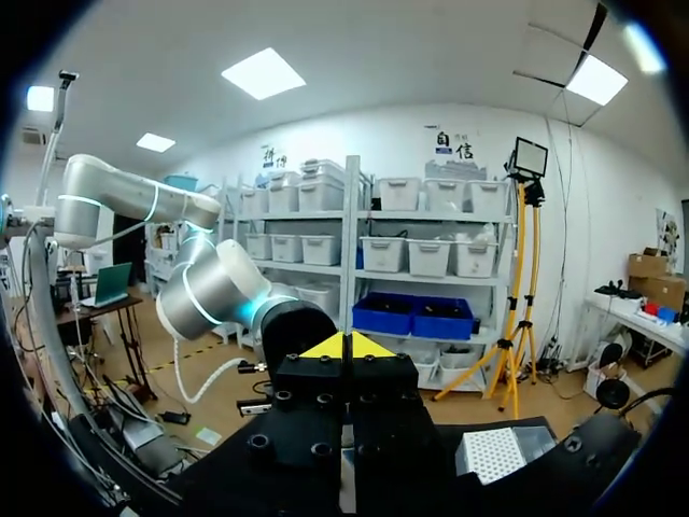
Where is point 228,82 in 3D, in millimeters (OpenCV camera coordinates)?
(-1173, -1645, 1515)

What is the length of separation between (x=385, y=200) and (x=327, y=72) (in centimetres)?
131.9

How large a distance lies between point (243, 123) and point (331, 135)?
4.123ft

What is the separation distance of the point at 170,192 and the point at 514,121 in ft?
8.88

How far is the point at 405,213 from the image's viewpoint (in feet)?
4.79

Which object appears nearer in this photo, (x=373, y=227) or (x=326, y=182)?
(x=326, y=182)

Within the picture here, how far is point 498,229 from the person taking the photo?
1.58 meters

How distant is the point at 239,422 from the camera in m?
1.02

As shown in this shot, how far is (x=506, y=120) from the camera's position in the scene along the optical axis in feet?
5.28

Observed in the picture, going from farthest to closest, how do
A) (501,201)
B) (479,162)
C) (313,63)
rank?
1. (479,162)
2. (313,63)
3. (501,201)

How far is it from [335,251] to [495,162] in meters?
1.71

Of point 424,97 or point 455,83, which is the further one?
point 424,97

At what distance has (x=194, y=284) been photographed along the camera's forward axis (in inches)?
10.15

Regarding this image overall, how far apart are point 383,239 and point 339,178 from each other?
0.73m

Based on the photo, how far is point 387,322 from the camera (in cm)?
148.6

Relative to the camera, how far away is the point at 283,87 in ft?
5.53

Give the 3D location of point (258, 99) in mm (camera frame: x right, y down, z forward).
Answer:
(-979, -1645, 1917)

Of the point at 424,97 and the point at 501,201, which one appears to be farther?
the point at 424,97

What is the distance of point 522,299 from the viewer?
5.236 ft

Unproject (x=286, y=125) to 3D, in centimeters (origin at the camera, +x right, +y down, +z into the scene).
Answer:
(-77.8, -157.1, 244.8)

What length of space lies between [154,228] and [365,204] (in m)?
3.49

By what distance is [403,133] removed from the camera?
198.6cm

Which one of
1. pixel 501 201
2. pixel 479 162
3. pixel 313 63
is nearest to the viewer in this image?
pixel 501 201
